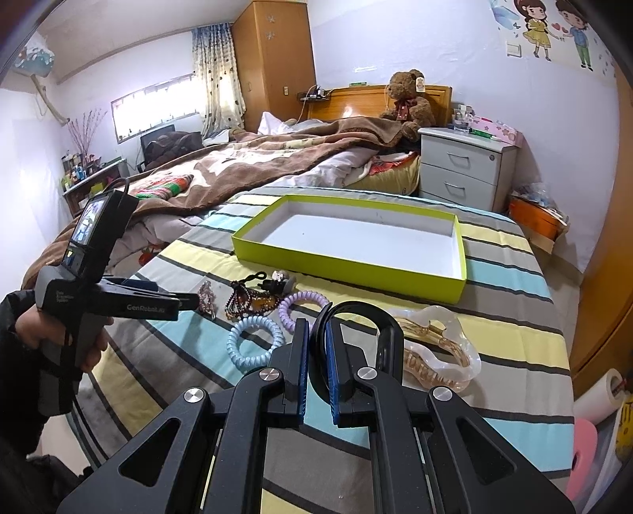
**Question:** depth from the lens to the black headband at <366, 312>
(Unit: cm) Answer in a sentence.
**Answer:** The camera depth at the black headband at <366, 312> is 13.4 cm.

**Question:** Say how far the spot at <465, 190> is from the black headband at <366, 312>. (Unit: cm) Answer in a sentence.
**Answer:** A string stretched from the spot at <465, 190> to the black headband at <366, 312> would measure 101.8 cm.

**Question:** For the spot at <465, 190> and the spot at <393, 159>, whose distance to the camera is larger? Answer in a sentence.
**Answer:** Comparing the spot at <393, 159> and the spot at <465, 190>, the more distant object is the spot at <393, 159>.

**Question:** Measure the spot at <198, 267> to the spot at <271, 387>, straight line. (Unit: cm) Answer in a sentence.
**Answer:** Between the spot at <198, 267> and the spot at <271, 387>, the distance is 29.2 cm.

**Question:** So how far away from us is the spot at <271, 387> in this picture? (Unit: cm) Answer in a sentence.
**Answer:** The spot at <271, 387> is at a depth of 6.9 cm.

